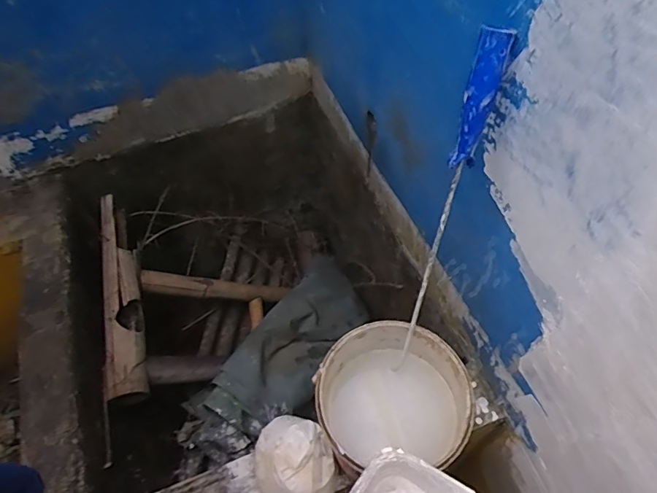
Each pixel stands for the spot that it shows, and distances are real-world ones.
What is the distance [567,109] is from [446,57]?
20.4cm

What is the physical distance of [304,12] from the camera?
100.9 cm

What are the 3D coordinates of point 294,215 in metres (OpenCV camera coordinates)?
(-0.110, -0.101, 1.524)

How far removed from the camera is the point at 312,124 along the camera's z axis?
126.0 centimetres

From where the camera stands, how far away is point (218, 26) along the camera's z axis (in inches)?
39.93

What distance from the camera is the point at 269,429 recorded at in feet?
2.272

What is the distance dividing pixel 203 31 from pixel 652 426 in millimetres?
1012

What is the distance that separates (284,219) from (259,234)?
0.295 ft

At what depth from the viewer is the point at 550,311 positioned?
19.27 inches

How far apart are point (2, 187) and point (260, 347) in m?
0.706

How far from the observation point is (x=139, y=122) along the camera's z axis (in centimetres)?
107.1

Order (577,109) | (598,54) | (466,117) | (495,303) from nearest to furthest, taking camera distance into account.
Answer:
(598,54) → (577,109) → (466,117) → (495,303)

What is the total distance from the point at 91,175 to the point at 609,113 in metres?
1.114

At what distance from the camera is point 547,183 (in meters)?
0.420

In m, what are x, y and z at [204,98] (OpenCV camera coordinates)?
(-0.284, -0.339, 1.075)

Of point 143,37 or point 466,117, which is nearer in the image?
point 466,117

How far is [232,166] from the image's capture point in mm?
1261

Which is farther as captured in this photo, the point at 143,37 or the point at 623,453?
the point at 143,37

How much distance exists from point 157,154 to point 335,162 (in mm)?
504

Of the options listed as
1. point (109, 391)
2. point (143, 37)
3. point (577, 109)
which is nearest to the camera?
point (577, 109)

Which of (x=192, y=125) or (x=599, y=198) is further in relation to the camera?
(x=192, y=125)

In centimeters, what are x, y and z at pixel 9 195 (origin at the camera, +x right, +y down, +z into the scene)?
(-73.0, -11.8, 107.5)

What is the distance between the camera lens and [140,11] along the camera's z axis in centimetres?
91.7
